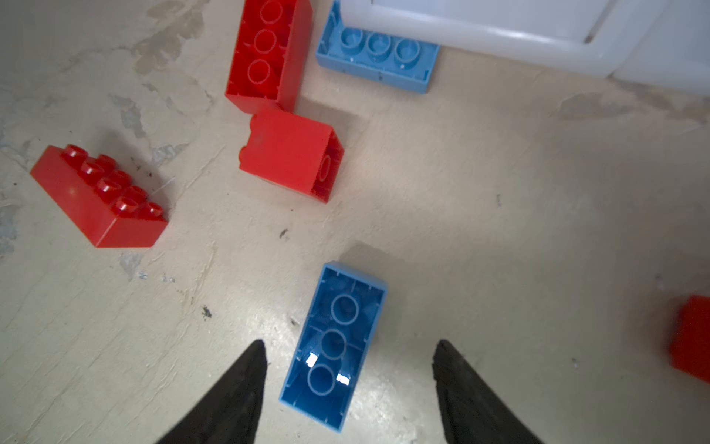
Panning which way, left or right, would be a mistake if you want the red lego at 107,207 centred in the shot?
=> right
A scanner reads this picture one horizontal line at a time, beginning with the top line. Which of the blue brick at 348,299 or the red lego at 107,207 does it reach first?
=> the red lego
If a divider is placed between the red lego at 107,207 and the blue brick at 348,299, on which side of it in the image does the blue brick at 348,299 end up, left or right?
=> right
